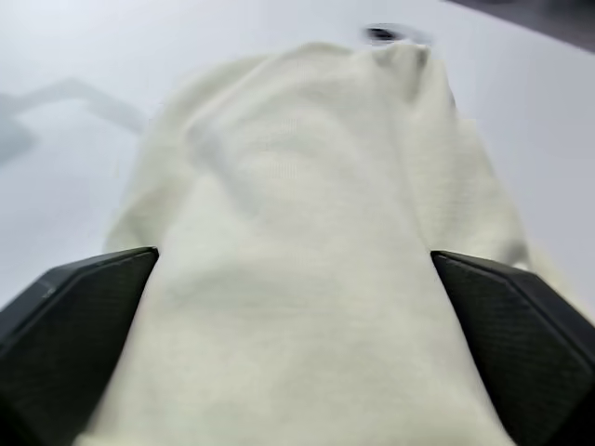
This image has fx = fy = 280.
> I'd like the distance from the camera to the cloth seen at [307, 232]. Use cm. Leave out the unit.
7.9
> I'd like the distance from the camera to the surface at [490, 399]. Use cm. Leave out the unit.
6.8
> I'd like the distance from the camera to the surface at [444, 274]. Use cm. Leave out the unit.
8.4
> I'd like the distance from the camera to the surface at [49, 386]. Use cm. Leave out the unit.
5.5
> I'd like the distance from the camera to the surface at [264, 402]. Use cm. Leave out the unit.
6.1
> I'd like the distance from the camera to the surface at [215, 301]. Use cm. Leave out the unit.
7.4
